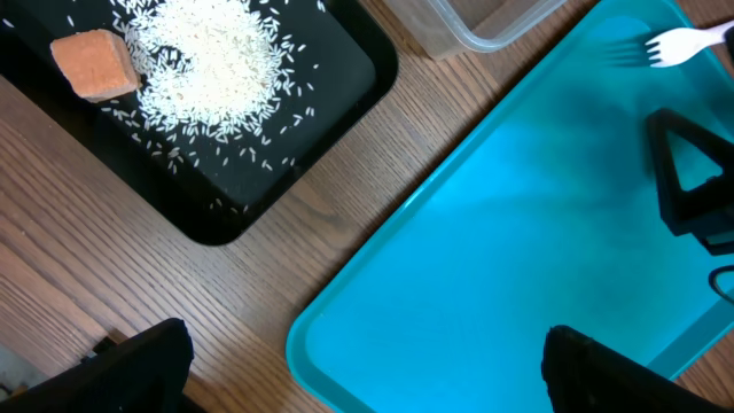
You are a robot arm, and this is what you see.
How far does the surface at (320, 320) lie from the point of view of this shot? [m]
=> 0.310
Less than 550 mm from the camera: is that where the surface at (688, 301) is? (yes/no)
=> Yes.
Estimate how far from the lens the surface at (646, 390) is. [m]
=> 0.063
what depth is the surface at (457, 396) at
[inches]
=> 13.3
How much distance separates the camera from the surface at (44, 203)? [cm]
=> 27.2
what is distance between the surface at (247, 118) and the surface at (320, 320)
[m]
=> 0.171
